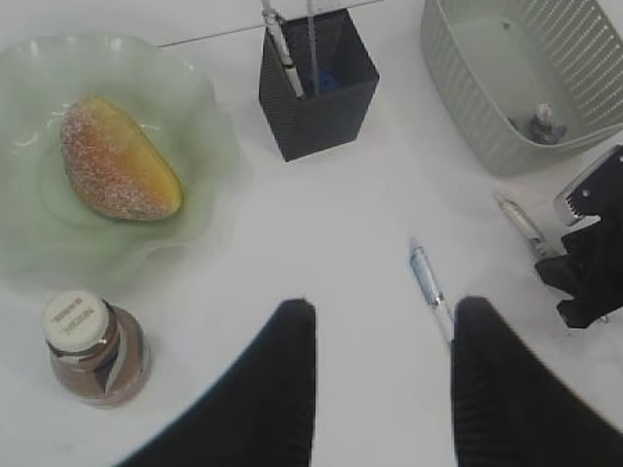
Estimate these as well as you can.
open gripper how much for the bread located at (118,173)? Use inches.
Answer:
about 2.7 in
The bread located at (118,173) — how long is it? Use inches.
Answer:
about 4.3 in
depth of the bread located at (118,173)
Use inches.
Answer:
about 20.3 in
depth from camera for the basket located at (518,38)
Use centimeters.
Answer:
about 74.4 cm
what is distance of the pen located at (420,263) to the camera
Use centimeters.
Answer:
about 59.7 cm
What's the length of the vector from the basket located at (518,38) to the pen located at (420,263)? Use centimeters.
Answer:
about 29.3 cm
